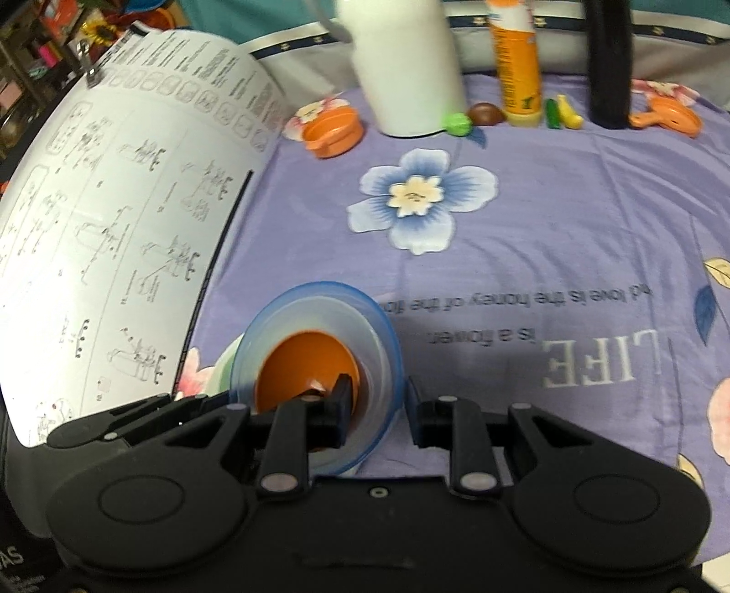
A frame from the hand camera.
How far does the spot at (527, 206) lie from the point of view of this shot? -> 31.6 cm
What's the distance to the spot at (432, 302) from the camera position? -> 29.6 cm
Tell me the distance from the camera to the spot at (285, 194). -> 45.3 cm
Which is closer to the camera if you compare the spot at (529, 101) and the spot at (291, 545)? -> the spot at (291, 545)
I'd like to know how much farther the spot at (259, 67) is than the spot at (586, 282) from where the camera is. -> 25.4 cm
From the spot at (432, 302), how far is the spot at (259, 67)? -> 56.9 cm
